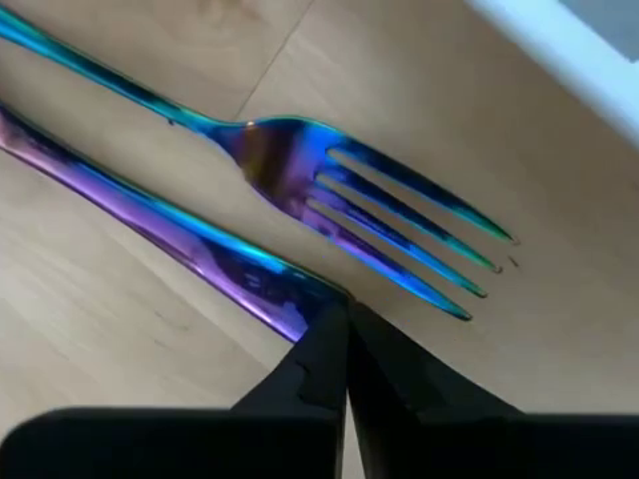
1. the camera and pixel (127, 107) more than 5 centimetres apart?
yes
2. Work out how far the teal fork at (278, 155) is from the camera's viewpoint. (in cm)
9.8 centimetres
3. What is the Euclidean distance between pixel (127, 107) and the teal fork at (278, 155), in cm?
3.9 centimetres
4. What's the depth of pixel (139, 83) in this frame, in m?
0.100 metres
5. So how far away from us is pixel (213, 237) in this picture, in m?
0.105 metres
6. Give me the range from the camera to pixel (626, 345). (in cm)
9.4 centimetres
